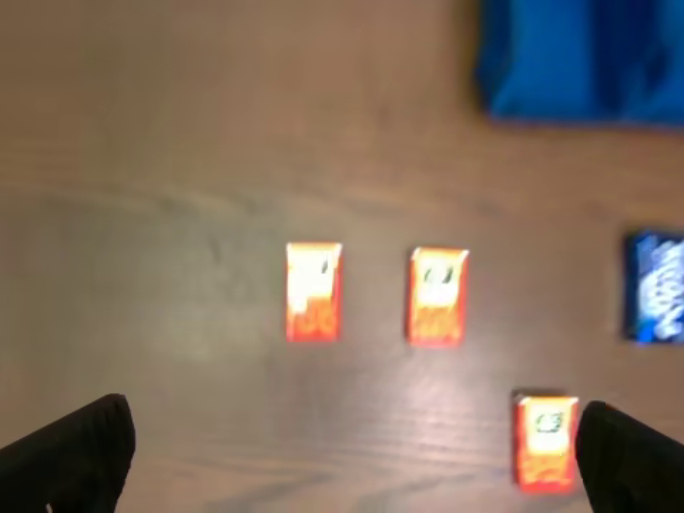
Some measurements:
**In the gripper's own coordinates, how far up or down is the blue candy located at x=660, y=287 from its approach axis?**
Down: 0.080 m.

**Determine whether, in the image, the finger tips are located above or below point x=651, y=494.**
Above.

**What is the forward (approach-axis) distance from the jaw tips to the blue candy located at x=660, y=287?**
0.208 m.

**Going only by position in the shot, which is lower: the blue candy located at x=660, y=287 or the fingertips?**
The fingertips.

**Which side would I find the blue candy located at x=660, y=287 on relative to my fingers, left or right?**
Right.

